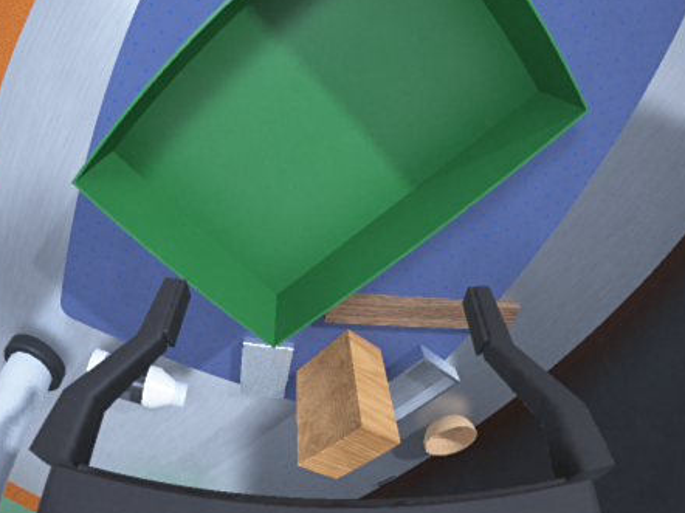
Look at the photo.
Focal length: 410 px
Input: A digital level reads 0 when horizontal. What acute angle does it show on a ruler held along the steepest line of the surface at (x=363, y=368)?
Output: 90 degrees.
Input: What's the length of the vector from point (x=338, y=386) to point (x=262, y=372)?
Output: 0.10 meters.
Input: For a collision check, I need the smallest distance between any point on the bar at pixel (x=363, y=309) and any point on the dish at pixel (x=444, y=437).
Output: 0.16 meters.
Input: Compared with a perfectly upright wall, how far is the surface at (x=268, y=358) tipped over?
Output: 90 degrees.
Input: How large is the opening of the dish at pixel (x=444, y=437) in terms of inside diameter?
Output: 0.07 meters.
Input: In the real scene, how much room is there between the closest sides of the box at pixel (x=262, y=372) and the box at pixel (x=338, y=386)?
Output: 0.01 meters.
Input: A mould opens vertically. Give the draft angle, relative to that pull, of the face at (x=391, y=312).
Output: 90 degrees.
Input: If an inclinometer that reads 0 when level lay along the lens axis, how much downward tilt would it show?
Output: 57 degrees.
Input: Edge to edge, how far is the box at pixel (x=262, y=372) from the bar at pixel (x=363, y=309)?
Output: 0.05 meters.
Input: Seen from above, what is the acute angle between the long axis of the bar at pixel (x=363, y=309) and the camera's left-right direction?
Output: 9 degrees.
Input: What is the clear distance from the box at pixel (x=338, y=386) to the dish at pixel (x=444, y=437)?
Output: 0.17 meters.
